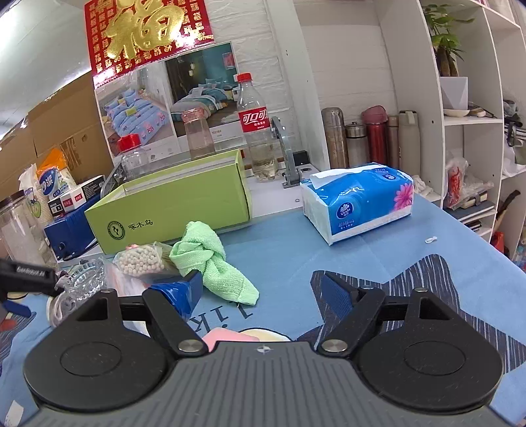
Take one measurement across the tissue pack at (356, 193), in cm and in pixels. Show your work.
Actual size ≈ 8.3 cm
Edge pixels: (347, 168), (370, 230)
Size in pixels = √((370 − 347)² + (230 − 168)²) = 66 px
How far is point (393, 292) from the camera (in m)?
0.199
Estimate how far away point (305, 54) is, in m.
0.375
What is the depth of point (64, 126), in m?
0.530
